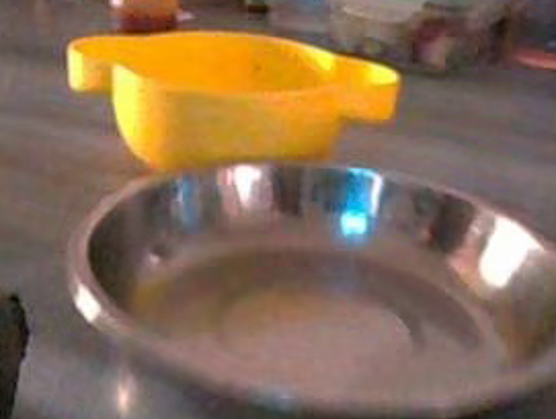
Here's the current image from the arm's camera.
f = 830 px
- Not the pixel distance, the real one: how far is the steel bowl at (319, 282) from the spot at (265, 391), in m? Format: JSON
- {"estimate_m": 0.097}
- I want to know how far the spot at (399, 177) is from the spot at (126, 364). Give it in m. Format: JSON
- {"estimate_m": 0.118}
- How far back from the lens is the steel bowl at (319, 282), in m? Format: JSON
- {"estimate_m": 0.288}
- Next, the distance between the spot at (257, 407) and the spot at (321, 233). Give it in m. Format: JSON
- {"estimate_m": 0.110}
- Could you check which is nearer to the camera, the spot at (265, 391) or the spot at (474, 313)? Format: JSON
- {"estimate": "spot at (265, 391)"}
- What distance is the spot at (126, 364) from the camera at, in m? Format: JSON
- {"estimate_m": 0.241}
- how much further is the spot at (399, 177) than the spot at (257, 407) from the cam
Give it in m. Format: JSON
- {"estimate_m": 0.097}
